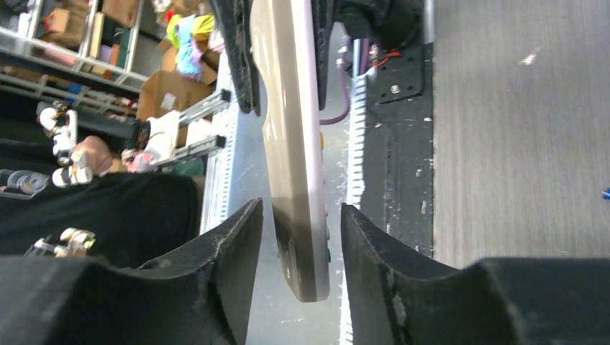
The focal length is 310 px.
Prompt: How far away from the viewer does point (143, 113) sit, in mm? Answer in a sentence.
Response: The camera sees point (143, 113) at a depth of 2591 mm.

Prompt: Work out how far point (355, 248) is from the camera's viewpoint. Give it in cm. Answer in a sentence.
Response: Seen from the camera, point (355, 248) lies at a depth of 10.6 cm.

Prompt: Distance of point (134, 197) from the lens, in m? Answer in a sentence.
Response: Point (134, 197) has a depth from the camera of 0.907 m.

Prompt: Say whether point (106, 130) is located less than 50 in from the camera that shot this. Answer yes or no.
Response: Yes

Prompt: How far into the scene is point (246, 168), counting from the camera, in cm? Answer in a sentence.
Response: The depth of point (246, 168) is 66.8 cm.

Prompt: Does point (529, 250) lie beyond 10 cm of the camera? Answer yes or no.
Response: Yes

